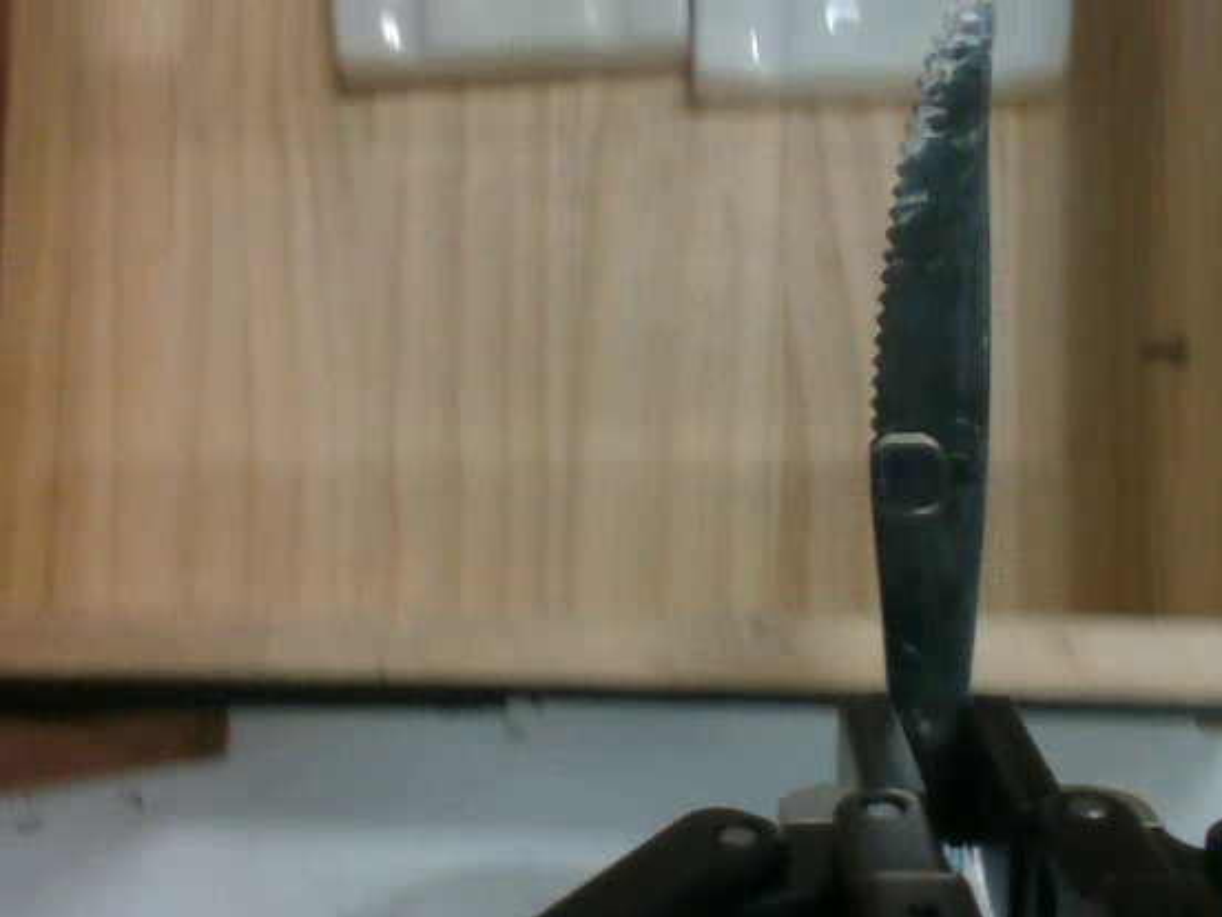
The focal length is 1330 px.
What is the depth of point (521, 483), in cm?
40.3
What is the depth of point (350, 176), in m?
0.417
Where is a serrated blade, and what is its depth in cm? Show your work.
Position in the image: (941, 269)
Endpoints: (874, 414), (987, 418)
Size in pixels = √((987 − 874)² + (418 − 414)²) = 113 px
Actual size ≈ 1.4 cm
Depth = focal length × actual size / size in pixels = 1330 × 1.4 / 113 = 16.5 cm
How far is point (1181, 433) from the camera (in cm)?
33.2
